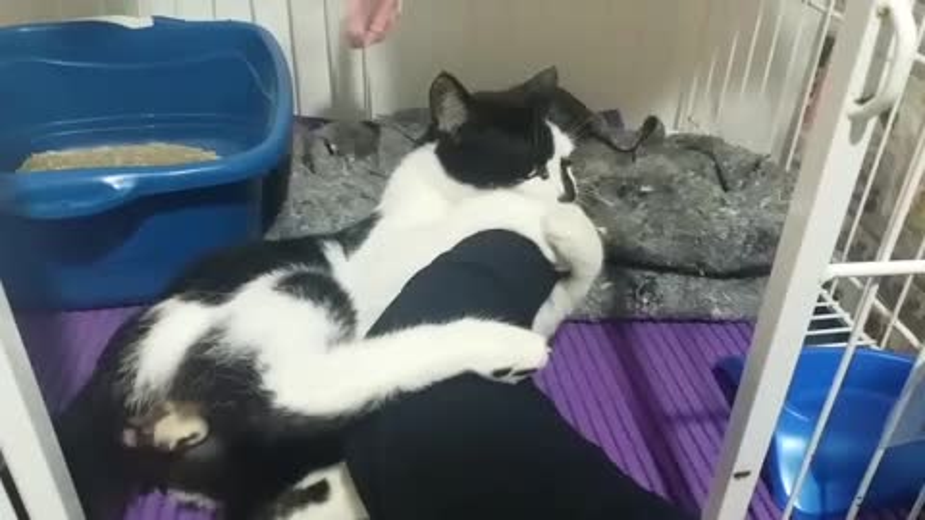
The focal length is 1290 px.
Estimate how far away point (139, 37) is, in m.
1.014
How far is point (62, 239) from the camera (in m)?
0.873
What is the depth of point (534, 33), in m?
1.148
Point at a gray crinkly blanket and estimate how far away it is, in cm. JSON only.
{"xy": [633, 199], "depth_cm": 102.7}
